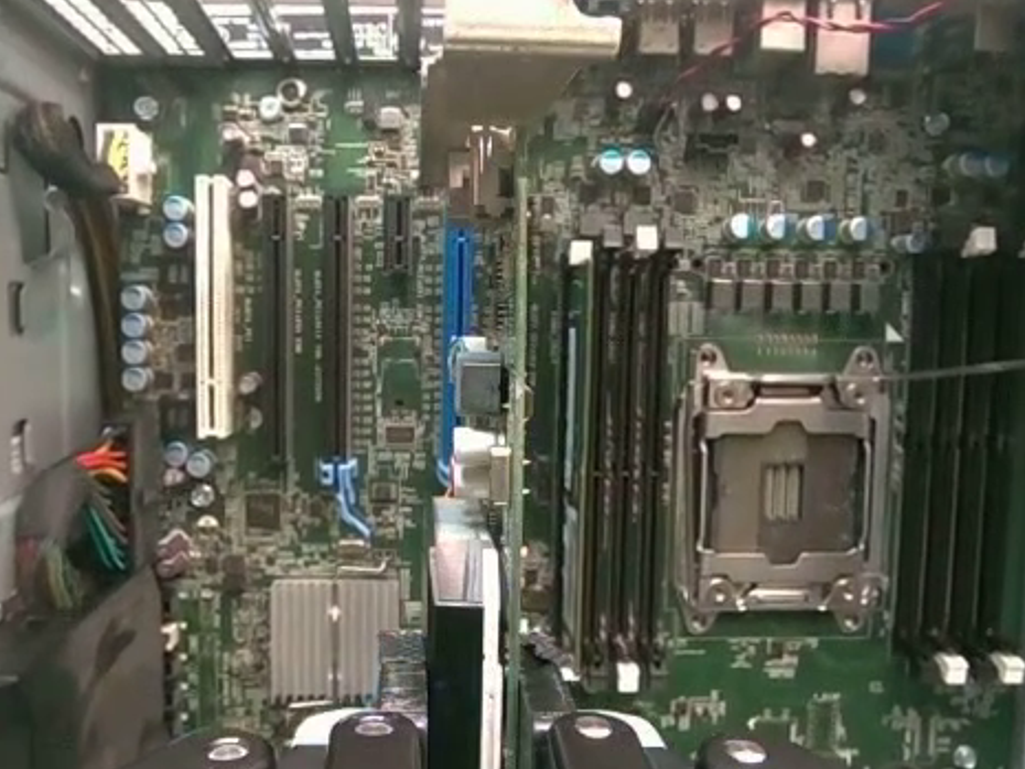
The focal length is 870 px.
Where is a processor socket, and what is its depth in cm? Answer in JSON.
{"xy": [779, 490], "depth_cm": 30.5}
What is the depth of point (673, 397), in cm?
30.2
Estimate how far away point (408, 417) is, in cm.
30.1
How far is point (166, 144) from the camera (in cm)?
29.2
